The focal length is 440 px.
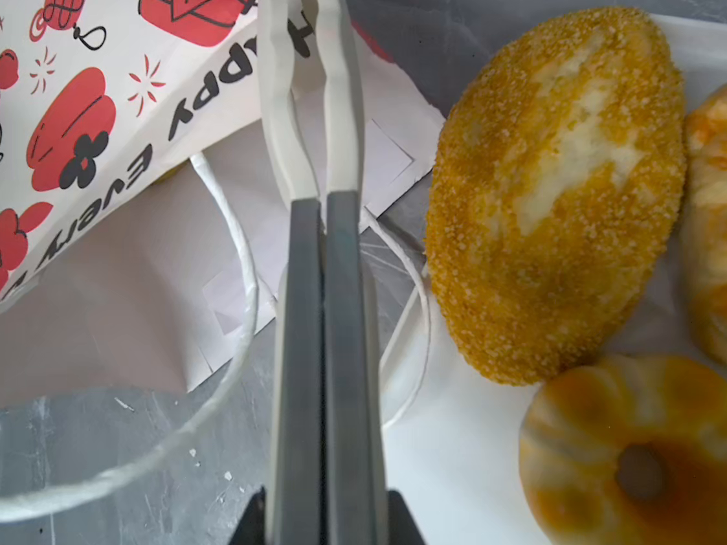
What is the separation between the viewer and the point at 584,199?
0.170 meters

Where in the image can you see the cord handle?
(76, 496)

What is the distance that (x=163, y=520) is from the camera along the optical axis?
0.816ft

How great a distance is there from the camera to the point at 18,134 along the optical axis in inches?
7.71

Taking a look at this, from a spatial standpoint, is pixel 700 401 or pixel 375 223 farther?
pixel 375 223

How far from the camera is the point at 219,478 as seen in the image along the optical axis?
9.66 inches

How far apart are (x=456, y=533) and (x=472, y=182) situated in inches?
5.82

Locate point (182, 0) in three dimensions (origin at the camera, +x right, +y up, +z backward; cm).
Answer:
(-7.3, 10.4, -16.9)

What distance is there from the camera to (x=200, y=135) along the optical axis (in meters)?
0.161

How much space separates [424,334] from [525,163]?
0.311 ft

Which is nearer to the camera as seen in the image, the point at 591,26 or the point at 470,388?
the point at 591,26

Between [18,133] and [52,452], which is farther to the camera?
[52,452]

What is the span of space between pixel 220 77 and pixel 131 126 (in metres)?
0.044

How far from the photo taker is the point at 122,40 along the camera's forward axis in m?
0.178

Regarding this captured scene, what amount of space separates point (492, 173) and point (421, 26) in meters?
0.157

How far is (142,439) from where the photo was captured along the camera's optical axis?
26.5 cm

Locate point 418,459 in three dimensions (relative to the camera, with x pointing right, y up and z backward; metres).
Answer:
(0.026, -0.085, -0.217)

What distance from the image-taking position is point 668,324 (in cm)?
20.5
